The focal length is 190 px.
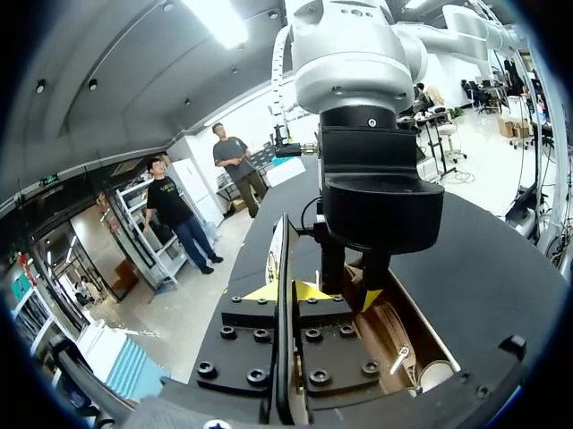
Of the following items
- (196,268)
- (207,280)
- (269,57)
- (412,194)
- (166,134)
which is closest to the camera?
(412,194)

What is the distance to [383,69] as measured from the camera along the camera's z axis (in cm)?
7.9

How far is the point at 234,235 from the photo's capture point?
12.487 feet

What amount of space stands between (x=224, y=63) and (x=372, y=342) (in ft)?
17.65

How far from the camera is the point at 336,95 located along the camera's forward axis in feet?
0.34

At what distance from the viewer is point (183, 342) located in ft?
4.71

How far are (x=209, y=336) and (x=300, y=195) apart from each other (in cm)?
78.9

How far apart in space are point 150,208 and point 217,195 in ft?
10.08

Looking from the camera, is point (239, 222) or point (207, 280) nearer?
point (207, 280)

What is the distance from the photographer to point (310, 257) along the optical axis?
47.3 cm

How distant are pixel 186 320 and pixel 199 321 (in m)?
0.27

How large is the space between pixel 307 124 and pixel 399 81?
5.36 meters

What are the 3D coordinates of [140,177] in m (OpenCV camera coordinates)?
(-3.191, -0.766, 3.181)

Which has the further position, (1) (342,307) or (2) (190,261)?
(2) (190,261)

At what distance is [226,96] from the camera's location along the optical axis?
15.228 feet

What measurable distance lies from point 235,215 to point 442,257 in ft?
17.52

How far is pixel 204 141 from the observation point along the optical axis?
533.7cm

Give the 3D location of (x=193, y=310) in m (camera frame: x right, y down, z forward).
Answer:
(-1.156, 1.227, 1.933)

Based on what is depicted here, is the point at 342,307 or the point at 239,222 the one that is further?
the point at 239,222

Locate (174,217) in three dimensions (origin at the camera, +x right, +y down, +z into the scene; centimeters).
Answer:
(-162.6, 7.5, 240.6)

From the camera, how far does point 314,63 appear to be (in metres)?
0.09

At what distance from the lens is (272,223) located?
0.82 meters

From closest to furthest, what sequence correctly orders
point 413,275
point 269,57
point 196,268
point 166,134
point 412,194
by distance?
point 412,194
point 413,275
point 196,268
point 269,57
point 166,134
